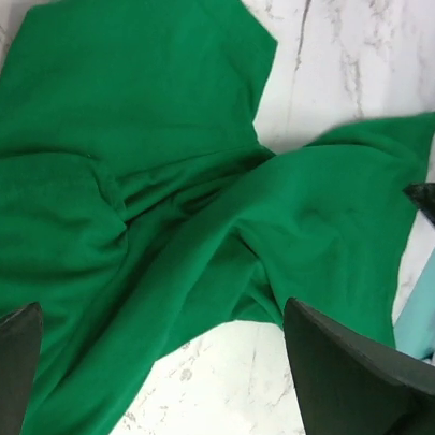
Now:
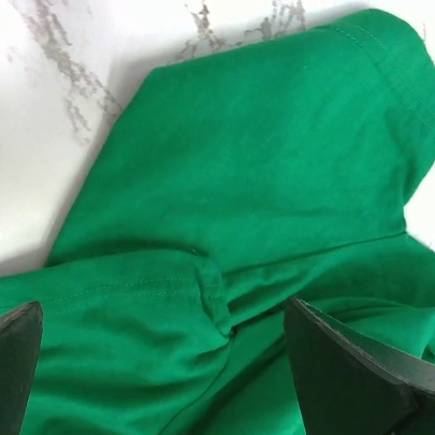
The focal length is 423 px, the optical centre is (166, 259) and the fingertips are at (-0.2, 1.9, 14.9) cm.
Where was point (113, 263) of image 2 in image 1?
[23, 163]
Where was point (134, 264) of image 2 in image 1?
[41, 163]
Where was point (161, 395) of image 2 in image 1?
[80, 278]
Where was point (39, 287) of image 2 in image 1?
out of view
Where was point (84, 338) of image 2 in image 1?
[7, 229]
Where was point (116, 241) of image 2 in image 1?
[24, 146]
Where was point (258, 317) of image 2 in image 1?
[148, 209]
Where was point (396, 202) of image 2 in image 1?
[246, 118]
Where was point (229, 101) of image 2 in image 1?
[95, 32]
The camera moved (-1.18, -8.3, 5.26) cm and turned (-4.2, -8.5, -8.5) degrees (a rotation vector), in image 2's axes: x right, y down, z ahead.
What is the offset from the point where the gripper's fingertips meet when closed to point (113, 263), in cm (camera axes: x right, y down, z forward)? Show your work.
In image 1: (23, 163)
Lens distortion: small
Corrected for the turn = (23, 163) rotated by (4.2, 8.5, 8.5) degrees = (105, 119)
Shift in y = 119 - 263 = -144 px
Pixels from centre = 119 - 259 = -140 px
Depth = (focal length × move down - pixels from centre × move ahead) / shift = (423 × (-8.3) - (-140) × 5.26) / (-144) = (-3510.9 - (-736.4)) / (-144) = -2774.5 / (-144) = 19.3 cm
Right of the camera = (x - centre x) × depth / focal length = (113 - 166) × 19.3 / 423 = -2.4 cm
Down from the camera = (y - centre y) × depth / focal length = (263 - 259) × 19.3 / 423 = 0.2 cm
From the fingertips = (right, down, depth) - fingertips = (-2.4, 0.2, 19.3) - (-0.2, 1.9, 14.9) = (-2.2, -1.7, 4.4) cm
Between the fingers? no
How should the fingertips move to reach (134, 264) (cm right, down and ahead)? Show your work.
In image 1: (41, 163)
Lens distortion: small
Corrected for the turn = (41, 163) rotated by (4.2, 8.5, 8.5) degrees = (122, 120)
Shift in y = 120 - 264 = -144 px
Pixels from centre = 120 - 259 = -139 px
Depth = (focal length × move down - pixels from centre × move ahead) / shift = (423 × (-8.3) - (-139) × 5.26) / (-144) = (-3510.9 - (-731.14)) / (-144) = -2779.76 / (-144) = 19.3 cm
Right of the camera = (x - centre x) × depth / focal length = (134 - 166) × 19.3 / 423 = -1.5 cm
Down from the camera = (y - centre y) × depth / focal length = (264 - 259) × 19.3 / 423 = 0.2 cm
From the fingertips = (right, down, depth) - fingertips = (-1.5, 0.2, 19.3) - (-0.2, 1.9, 14.9) = (-1.3, -1.7, 4.4) cm
Between the fingers? no
